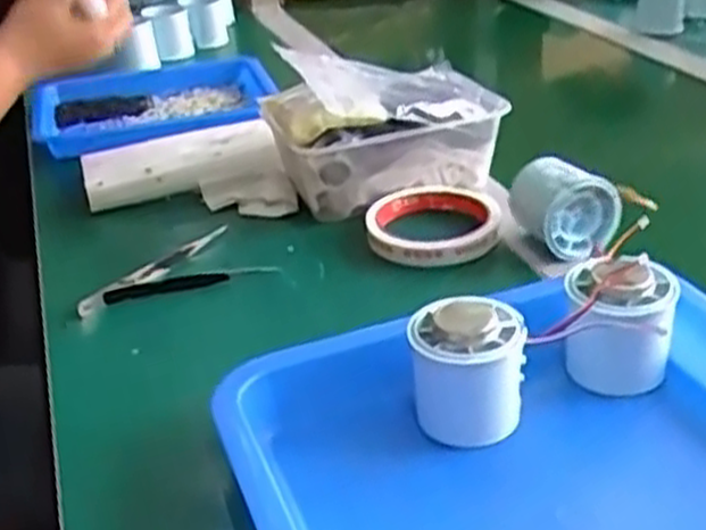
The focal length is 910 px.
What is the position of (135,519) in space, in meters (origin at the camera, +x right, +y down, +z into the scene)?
(-0.161, 0.189, 0.680)

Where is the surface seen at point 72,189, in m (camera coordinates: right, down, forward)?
(-0.219, -0.059, 0.719)

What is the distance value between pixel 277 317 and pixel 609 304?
0.235m

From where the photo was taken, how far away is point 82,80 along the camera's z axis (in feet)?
2.836

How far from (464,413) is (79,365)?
0.270m

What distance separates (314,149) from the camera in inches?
24.27

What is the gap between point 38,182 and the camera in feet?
2.363

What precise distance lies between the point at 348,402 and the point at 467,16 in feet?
3.166

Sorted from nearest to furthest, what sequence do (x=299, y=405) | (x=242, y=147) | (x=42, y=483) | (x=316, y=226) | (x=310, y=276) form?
(x=299, y=405) < (x=310, y=276) < (x=316, y=226) < (x=242, y=147) < (x=42, y=483)

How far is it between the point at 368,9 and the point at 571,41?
1.023ft

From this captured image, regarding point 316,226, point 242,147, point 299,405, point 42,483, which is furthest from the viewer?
point 42,483

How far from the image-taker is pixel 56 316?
1.822 feet

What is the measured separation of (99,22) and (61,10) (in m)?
0.065

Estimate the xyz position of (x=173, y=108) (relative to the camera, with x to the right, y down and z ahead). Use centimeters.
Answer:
(-16.9, -14.7, 86.0)

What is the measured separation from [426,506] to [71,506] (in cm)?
33.1

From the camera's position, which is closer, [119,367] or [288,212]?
[119,367]

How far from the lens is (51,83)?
0.819m

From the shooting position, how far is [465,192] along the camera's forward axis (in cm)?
66.4

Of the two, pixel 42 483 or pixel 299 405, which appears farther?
pixel 42 483

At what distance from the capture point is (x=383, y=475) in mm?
459

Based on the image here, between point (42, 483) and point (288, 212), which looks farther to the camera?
point (42, 483)

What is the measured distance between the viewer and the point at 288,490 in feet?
1.433

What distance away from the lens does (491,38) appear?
1347 mm
